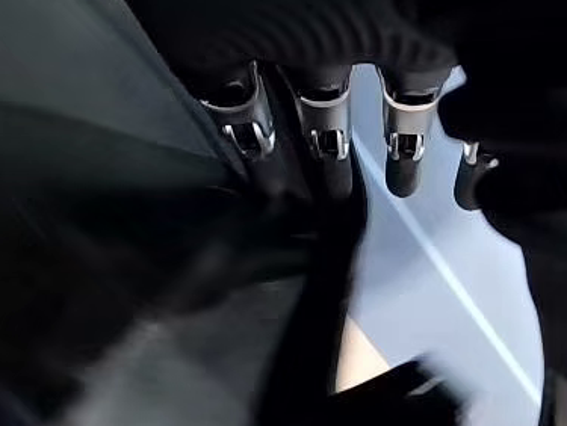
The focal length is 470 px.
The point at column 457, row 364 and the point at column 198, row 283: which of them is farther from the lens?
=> point at column 457, row 364
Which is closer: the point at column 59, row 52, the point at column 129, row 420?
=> point at column 129, row 420
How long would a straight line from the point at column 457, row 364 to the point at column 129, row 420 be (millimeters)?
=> 130
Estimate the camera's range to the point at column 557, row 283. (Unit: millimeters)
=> 56
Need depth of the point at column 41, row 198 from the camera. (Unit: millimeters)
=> 128
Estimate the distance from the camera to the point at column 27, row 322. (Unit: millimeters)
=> 117
